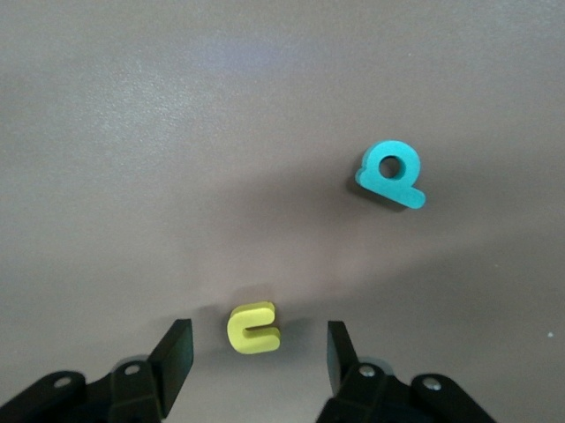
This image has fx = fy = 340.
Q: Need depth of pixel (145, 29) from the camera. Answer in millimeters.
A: approximately 147 millimeters
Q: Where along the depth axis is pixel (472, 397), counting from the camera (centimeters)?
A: approximately 18.0 centimeters
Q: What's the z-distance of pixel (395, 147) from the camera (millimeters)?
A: approximately 149 millimeters
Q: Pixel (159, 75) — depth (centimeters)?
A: approximately 15.0 centimeters
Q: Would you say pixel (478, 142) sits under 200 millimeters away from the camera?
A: yes
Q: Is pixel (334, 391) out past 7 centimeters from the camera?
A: yes
